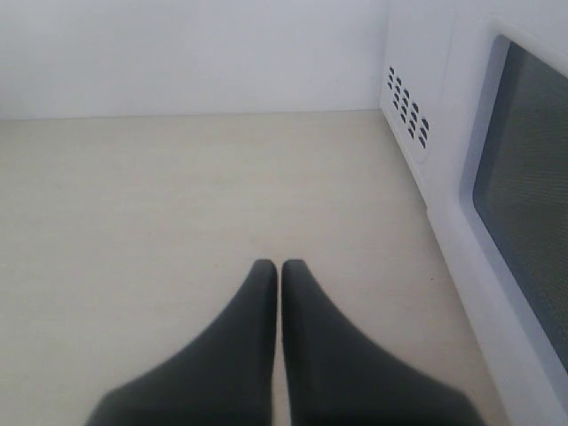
The estimated depth of the spot at x=373, y=352 from the camera is 6.9 cm.
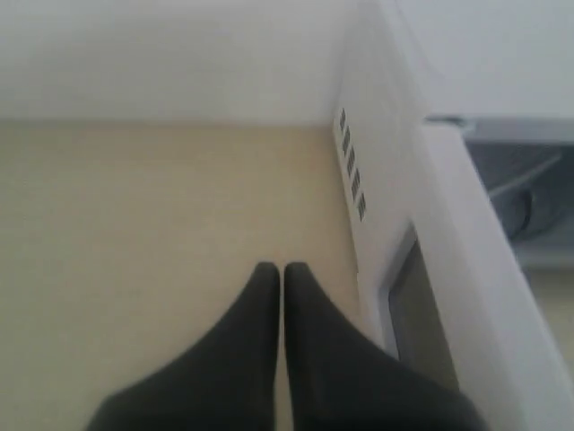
The estimated depth of the spot at x=220, y=93 from the camera is 64.1 cm.
